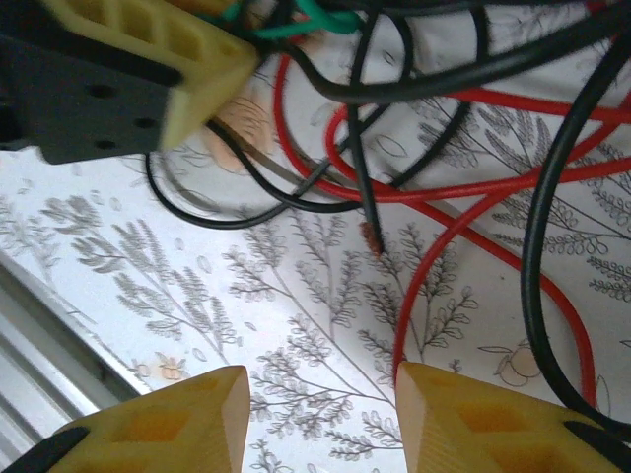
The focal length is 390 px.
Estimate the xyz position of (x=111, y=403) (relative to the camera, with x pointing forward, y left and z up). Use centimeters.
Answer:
(17.5, 9.5, -7.7)

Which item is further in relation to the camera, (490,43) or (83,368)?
(83,368)

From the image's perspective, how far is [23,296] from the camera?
190 millimetres

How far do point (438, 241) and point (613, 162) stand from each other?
0.049 meters

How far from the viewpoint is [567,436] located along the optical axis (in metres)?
0.060

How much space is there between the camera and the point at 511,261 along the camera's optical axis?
0.363 ft

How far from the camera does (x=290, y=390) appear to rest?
14.1cm

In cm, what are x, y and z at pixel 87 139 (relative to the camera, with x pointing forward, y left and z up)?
(10.5, 6.4, 2.7)

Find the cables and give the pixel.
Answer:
(361, 148)

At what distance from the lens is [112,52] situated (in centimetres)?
8.3

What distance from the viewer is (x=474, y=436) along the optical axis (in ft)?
0.200

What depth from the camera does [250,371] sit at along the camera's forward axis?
0.145 meters

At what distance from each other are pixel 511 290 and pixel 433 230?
2.9 cm

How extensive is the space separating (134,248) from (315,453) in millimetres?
107

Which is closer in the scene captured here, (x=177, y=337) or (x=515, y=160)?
(x=515, y=160)

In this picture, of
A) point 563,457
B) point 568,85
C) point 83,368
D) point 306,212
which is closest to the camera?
point 563,457

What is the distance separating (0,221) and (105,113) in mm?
131

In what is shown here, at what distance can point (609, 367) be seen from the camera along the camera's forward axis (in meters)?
0.108
